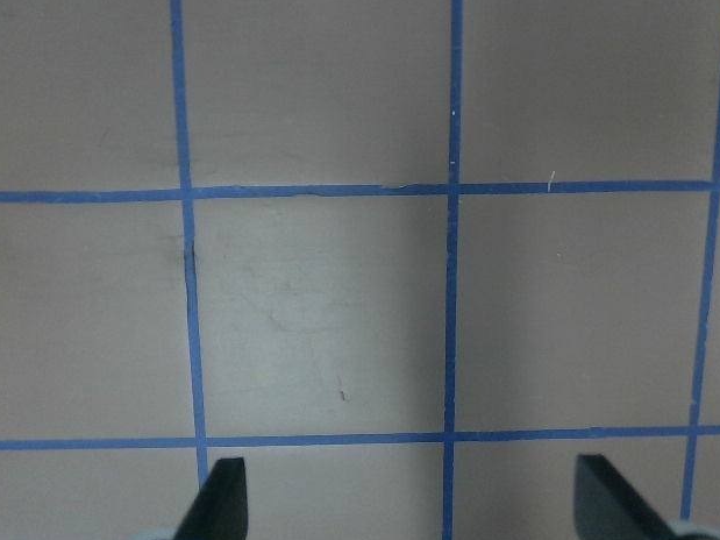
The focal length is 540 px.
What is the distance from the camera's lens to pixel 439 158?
0.482 m

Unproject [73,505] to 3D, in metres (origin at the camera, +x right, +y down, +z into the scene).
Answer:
(-0.282, 0.233, 0.532)

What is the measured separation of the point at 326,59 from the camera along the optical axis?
1.540 ft

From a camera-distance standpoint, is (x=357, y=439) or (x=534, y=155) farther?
(x=357, y=439)

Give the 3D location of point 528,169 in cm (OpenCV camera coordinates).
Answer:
(15.2, -9.1, 48.4)

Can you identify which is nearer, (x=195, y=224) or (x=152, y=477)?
(x=195, y=224)

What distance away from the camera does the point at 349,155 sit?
482 millimetres

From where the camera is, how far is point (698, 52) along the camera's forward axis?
1.537 feet

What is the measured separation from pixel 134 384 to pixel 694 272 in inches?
21.19

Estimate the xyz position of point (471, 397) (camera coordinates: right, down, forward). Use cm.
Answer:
(10.7, 12.3, 51.6)

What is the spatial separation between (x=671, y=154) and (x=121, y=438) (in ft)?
1.898

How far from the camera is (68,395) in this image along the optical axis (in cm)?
51.4

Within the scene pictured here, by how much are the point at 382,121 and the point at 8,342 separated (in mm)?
403

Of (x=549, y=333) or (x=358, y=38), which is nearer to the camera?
(x=358, y=38)

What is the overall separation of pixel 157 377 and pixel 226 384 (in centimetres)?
6.5

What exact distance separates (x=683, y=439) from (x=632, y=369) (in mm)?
92

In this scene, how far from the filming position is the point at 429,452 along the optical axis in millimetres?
524

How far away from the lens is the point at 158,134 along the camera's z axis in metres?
0.478

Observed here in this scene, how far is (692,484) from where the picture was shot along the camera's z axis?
0.530 m

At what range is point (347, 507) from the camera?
533 mm

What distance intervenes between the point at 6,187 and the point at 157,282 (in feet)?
0.513
